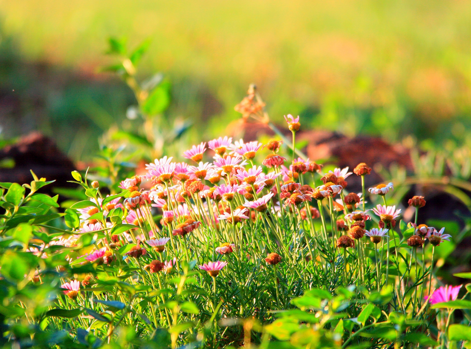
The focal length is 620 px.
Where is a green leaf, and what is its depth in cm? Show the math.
Pixel: (64, 313)
Edges: (45, 313), (83, 312)
Apparent span = sqrt((83 - 45)^2 + (313 - 312)^2) = 38 px
Physical span: about 3.6 cm
Distance from the camera = focal length * physical span / apparent span = 620 * 3.6 / 38 = 58.7 cm
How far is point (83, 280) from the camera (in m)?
0.70
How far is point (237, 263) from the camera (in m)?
0.69
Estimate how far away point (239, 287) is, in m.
0.66
